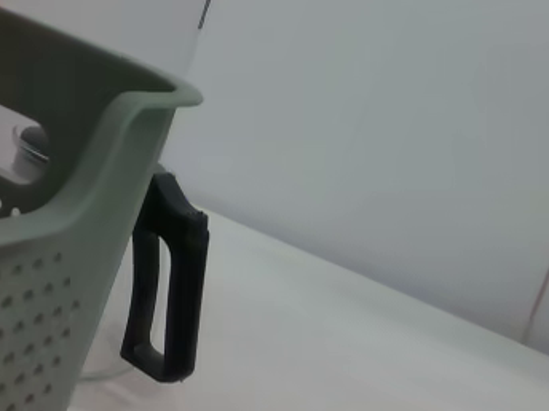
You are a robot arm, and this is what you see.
Query: how long the black handle at [168, 217] is? Answer in inches.
Result: 4.1 inches.
Query: How far away from the viewer does the black handle at [168, 217] sit? Answer in inches.
Result: 19.7 inches.
